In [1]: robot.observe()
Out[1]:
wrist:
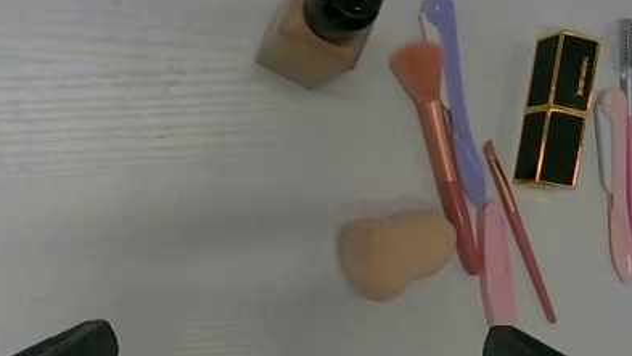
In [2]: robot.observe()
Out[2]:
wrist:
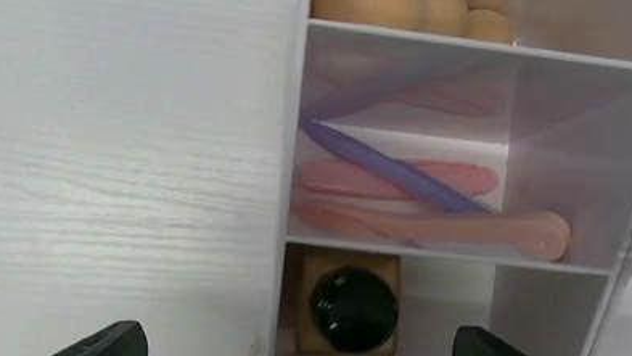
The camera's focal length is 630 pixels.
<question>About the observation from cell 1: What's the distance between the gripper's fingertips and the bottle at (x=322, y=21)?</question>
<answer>11.3 cm.</answer>
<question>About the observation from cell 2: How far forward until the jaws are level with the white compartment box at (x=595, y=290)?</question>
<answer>2.7 cm.</answer>
